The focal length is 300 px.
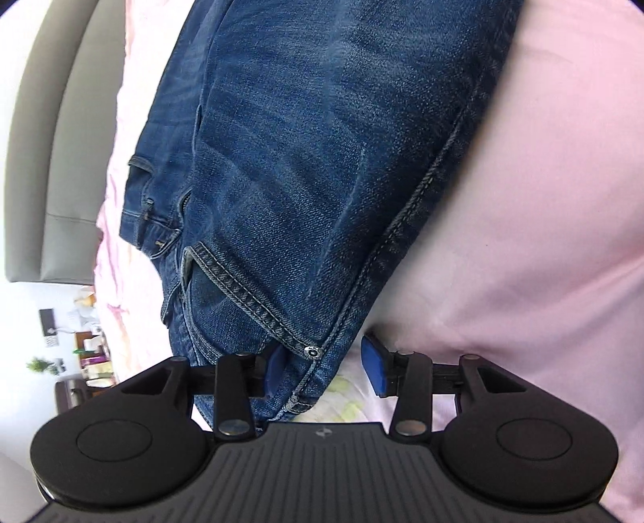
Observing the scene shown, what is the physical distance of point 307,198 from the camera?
126 millimetres

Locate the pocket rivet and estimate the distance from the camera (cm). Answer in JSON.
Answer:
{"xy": [313, 351], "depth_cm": 13.0}

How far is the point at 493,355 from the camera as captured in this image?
0.344ft

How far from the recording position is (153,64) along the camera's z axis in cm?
29.8

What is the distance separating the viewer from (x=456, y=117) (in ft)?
0.291

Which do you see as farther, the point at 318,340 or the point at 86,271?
the point at 86,271

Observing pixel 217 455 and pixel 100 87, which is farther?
pixel 100 87

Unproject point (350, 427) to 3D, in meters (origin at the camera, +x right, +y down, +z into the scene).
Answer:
(0.006, 0.037, 0.062)

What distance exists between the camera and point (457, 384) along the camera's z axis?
8.7 centimetres

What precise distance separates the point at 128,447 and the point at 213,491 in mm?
22

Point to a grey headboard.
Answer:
(60, 141)

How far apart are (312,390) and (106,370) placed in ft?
4.595

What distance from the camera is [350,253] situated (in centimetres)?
11.5

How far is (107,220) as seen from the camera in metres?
0.472

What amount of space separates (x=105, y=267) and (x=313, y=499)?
2.242ft

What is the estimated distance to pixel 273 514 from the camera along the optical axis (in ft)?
0.123

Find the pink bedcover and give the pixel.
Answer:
[523,201]

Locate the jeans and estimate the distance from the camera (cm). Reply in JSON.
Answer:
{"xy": [305, 161], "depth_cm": 12.5}

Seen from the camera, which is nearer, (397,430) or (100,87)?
(397,430)

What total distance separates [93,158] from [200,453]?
1.061 meters

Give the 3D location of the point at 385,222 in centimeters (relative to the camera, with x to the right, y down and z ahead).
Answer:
(2.3, -1.7, 11.0)
